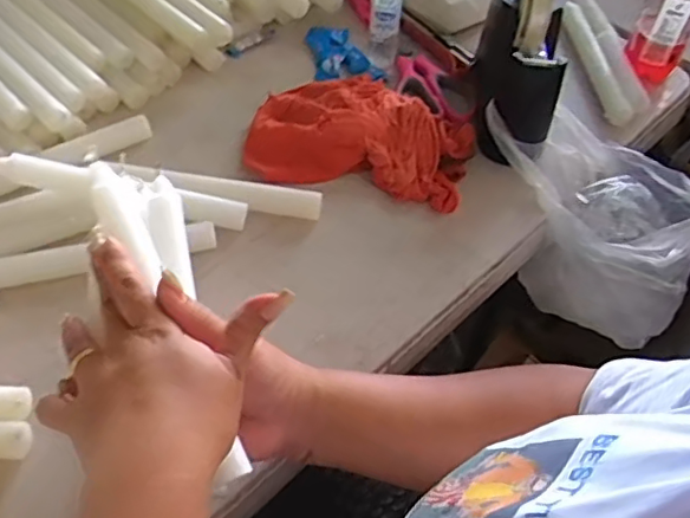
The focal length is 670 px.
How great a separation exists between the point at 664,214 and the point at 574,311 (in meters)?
0.124

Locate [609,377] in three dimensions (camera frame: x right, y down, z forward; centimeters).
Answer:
(15.9, 7.1, 40.4)

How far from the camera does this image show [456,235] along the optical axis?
0.563m

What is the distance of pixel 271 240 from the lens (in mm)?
545

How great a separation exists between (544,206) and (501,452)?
0.307 m

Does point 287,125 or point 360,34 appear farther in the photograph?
point 360,34

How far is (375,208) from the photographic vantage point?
57.2 cm

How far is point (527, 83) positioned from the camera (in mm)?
653

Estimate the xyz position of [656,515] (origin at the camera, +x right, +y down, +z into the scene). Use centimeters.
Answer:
(10.5, 8.6, 22.7)

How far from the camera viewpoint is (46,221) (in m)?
0.503

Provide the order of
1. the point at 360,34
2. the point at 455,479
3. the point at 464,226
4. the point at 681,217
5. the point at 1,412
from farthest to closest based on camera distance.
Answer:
1. the point at 360,34
2. the point at 681,217
3. the point at 464,226
4. the point at 1,412
5. the point at 455,479

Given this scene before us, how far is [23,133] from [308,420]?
1.218 ft

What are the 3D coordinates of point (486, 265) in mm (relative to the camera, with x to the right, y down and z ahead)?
(116, 5, 553)

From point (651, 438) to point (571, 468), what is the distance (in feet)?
0.113

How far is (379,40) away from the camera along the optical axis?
70.3 cm

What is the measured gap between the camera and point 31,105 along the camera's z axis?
58.2cm

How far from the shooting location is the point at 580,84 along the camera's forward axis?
0.694 m

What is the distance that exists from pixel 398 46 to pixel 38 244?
1.386 feet

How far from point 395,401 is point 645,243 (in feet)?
1.061

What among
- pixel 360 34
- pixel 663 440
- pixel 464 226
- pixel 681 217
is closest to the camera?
pixel 663 440

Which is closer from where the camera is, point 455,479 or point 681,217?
point 455,479

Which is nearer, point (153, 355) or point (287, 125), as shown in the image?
point (153, 355)

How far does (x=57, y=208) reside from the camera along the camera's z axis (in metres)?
0.503
